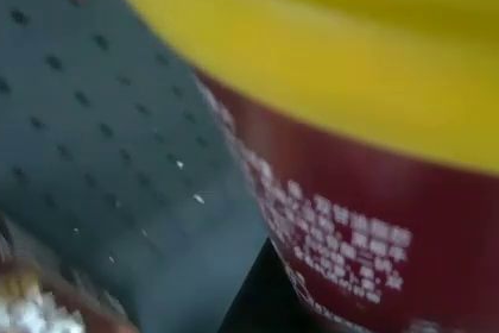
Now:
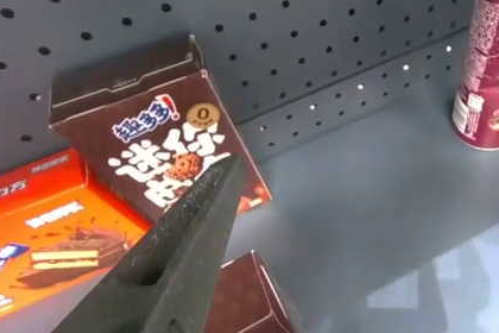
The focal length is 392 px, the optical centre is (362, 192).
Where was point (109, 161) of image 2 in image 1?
out of view
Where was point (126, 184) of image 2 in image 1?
out of view
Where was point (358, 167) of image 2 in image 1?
[234, 266]
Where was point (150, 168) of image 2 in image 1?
out of view
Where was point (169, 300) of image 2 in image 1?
on the gripper
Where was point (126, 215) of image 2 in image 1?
out of view
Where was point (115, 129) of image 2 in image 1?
out of view
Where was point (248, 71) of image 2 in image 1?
[73, 205]
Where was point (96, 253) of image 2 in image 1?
out of view
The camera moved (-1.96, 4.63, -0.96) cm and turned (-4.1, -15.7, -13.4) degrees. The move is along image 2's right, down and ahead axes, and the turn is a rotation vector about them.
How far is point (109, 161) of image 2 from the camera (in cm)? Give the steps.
Match in image 1: out of view, so can't triangulate
Depth ≈ 25.0 cm
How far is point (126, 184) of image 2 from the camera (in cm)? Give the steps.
Match in image 1: out of view, so can't triangulate
Depth ≈ 26.9 cm
